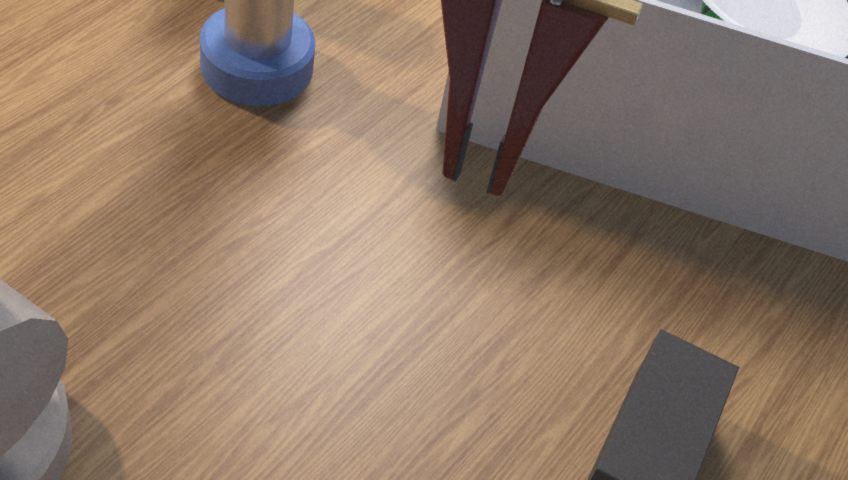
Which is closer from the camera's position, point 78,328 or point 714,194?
point 78,328

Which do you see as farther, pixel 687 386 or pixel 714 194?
pixel 714 194

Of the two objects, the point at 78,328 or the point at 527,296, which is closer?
the point at 78,328

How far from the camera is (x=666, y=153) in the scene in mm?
816

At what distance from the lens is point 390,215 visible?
807 millimetres

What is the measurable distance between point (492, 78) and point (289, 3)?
0.157 meters

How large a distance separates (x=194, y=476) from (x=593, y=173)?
37.8 cm

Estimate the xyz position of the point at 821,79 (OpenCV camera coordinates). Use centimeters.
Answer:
(25.9, -10.5, 73.1)

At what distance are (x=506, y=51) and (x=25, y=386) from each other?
0.400 meters

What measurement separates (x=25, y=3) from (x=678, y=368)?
579 millimetres

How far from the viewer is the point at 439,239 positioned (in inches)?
31.46

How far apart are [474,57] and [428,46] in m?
0.424

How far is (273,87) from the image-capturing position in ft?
2.752

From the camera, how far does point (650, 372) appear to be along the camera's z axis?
68.5 centimetres

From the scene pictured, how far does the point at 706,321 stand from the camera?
2.583 ft

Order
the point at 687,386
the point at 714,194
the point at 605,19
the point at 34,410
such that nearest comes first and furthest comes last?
the point at 605,19, the point at 34,410, the point at 687,386, the point at 714,194

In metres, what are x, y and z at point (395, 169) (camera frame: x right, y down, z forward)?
(-0.021, -0.053, 0.835)

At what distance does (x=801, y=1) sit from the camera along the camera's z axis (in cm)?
91.1

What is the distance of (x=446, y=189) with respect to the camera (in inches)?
32.68

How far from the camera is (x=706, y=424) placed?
2.188ft

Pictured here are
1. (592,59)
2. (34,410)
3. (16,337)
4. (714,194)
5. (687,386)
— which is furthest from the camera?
(714,194)

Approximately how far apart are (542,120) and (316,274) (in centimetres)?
20.6

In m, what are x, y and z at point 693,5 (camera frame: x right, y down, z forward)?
(0.242, -0.211, 1.007)
